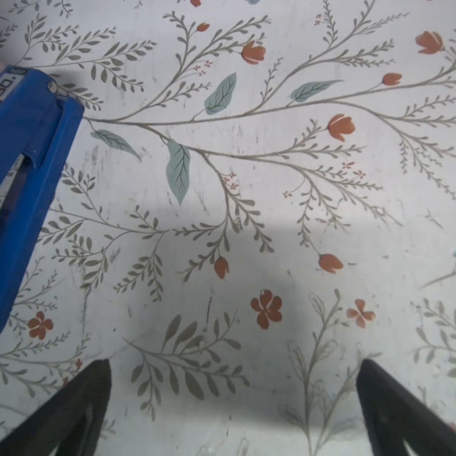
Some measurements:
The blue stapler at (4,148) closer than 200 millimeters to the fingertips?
Yes
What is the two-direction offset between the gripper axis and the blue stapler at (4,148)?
119 millimeters left, 62 millimeters up
